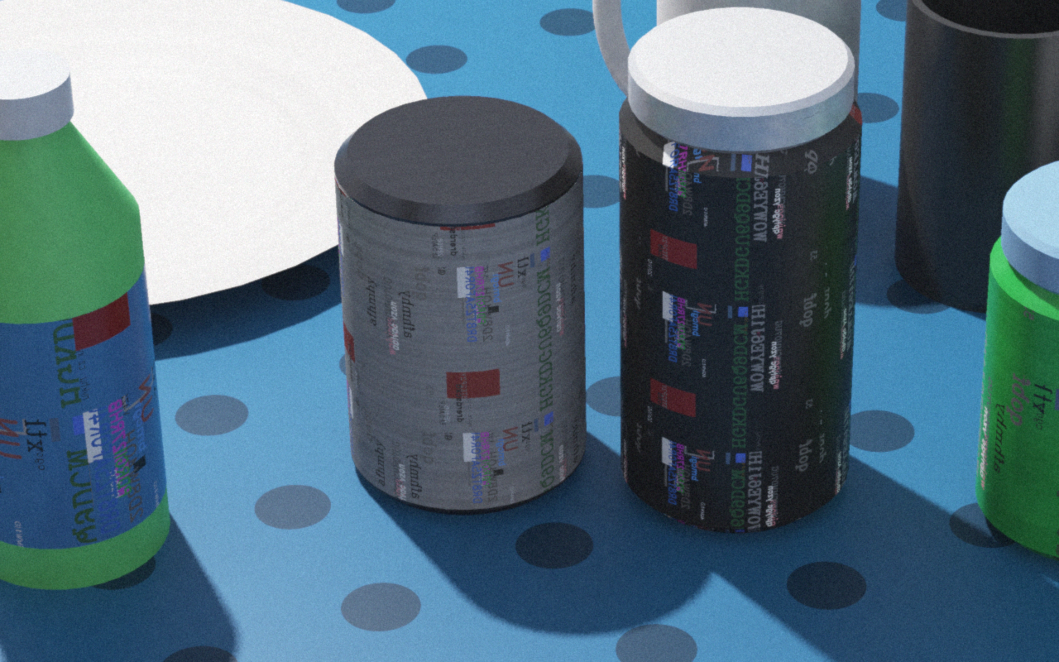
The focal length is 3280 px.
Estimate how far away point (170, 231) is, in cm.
114.4
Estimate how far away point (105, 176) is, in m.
0.935
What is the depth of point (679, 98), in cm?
92.0
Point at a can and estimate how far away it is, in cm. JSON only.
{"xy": [463, 302], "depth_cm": 95.9}
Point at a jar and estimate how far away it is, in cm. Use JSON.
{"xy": [738, 267], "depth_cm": 93.7}
